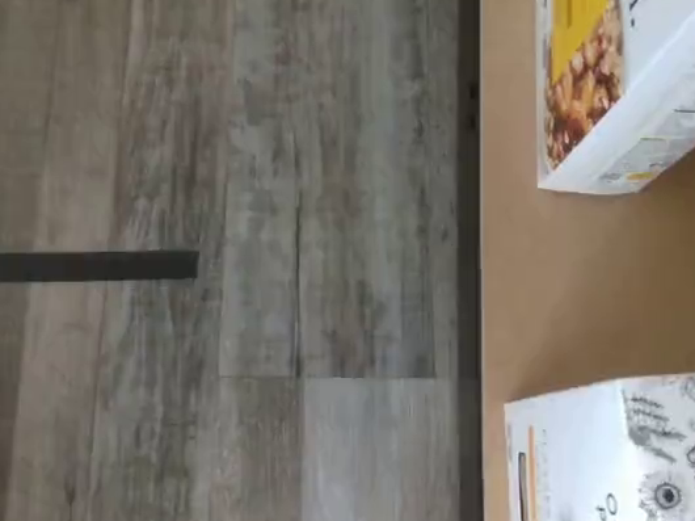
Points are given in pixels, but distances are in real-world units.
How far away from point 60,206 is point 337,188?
17.8 cm

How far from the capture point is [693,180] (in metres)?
0.450

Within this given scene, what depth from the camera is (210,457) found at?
0.481 metres

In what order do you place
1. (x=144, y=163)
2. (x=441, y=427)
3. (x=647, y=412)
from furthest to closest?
1. (x=144, y=163)
2. (x=441, y=427)
3. (x=647, y=412)

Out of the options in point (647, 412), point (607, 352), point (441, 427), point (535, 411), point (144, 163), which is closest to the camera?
point (647, 412)

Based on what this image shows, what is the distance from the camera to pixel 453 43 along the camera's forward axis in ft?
1.805

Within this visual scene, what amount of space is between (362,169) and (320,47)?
9.2 centimetres

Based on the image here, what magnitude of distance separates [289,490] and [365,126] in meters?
0.240

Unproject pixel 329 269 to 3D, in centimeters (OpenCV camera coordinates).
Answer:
(-1.1, 0.6, 51.1)

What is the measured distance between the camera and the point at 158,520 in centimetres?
47.2

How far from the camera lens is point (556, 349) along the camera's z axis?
42.9 centimetres

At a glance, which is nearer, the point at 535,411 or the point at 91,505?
the point at 535,411

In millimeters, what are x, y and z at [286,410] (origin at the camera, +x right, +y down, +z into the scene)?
(-38, 92, 489)

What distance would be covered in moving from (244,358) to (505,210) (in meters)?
0.185

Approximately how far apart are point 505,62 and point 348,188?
5.09 inches

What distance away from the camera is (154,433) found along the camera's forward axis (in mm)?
484

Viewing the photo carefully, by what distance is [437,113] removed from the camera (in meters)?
0.539

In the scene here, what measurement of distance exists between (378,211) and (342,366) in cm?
10.5

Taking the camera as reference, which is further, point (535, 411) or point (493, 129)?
point (493, 129)

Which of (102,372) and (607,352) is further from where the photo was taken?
(102,372)

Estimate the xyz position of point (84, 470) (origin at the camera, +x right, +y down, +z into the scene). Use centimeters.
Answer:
(-15.6, 12.5, 47.8)

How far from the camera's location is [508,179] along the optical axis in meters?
0.451

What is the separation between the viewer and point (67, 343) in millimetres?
496
